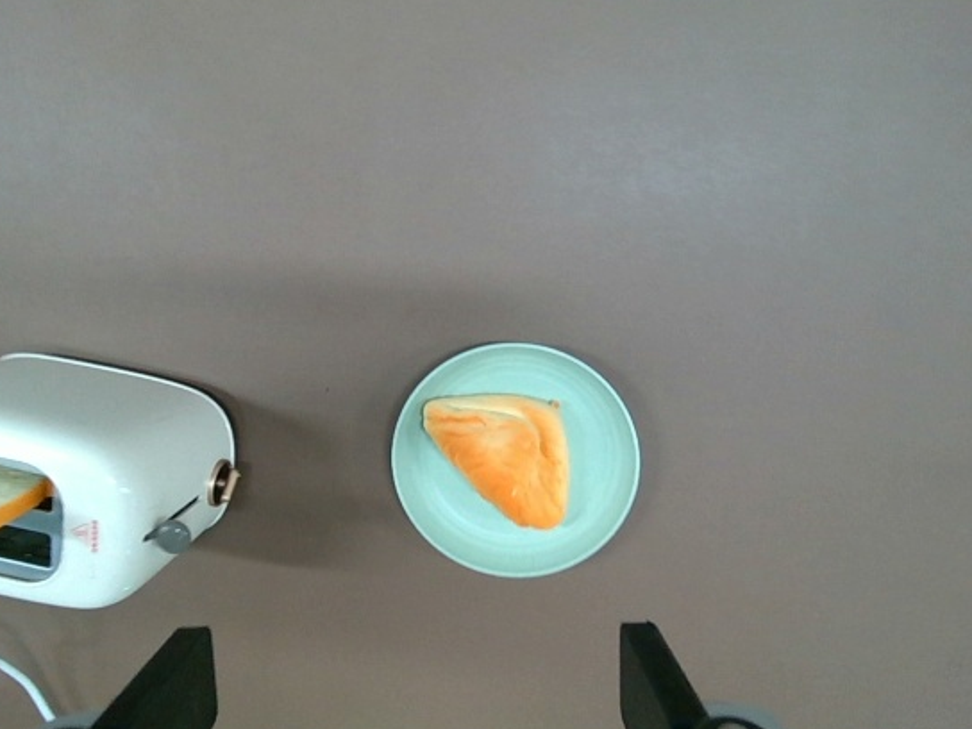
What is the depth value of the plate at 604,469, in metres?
0.562 m
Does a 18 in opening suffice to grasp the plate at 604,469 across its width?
yes
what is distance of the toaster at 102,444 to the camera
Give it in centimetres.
46.1 cm
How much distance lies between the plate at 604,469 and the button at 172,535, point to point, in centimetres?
32.9 cm
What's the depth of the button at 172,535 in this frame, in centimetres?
46.9 cm
